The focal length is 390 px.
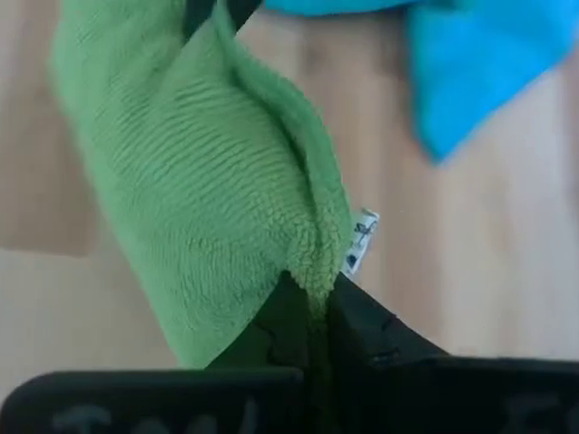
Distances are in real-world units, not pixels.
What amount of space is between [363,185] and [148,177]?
122 millimetres

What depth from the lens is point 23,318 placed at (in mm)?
149

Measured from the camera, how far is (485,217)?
225 millimetres

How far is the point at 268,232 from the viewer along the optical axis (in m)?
0.105

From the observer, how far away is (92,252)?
162mm

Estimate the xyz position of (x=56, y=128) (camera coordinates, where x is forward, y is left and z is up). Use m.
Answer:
(0.168, 0.104, 0.040)

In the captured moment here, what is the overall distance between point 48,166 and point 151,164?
0.080 m

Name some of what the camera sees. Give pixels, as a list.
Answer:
- small white tag (363, 241)

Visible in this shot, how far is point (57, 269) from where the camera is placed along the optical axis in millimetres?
156

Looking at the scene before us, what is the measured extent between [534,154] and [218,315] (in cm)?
22.6

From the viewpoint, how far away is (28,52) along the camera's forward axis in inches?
6.75

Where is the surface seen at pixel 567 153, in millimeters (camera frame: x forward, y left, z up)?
(255, -174, 40)

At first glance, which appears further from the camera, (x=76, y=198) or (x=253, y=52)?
(x=253, y=52)

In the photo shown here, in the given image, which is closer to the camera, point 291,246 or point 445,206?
point 291,246

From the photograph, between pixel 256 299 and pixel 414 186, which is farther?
pixel 414 186

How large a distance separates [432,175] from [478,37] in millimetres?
87

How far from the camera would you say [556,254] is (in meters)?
0.235

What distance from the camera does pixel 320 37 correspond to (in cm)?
21.9
